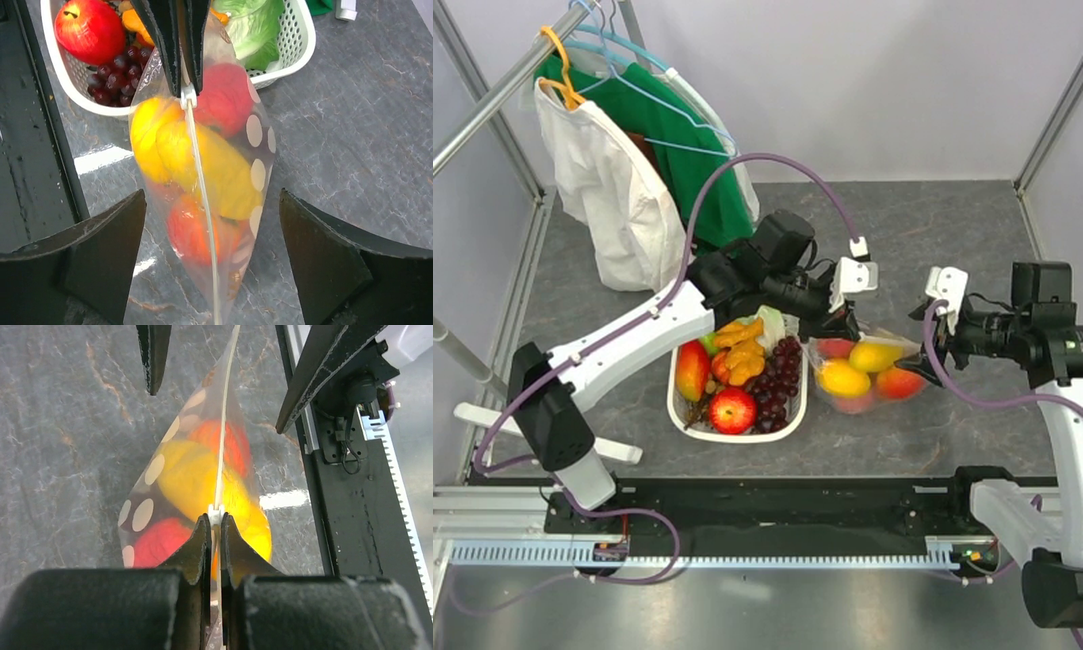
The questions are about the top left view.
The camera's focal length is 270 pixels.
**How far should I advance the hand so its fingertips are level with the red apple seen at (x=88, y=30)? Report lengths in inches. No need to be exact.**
9 inches

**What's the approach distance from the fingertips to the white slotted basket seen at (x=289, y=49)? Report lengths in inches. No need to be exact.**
13 inches

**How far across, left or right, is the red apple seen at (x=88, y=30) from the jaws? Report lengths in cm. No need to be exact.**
15 centimeters to the left

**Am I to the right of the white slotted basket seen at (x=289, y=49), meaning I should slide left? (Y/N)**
N

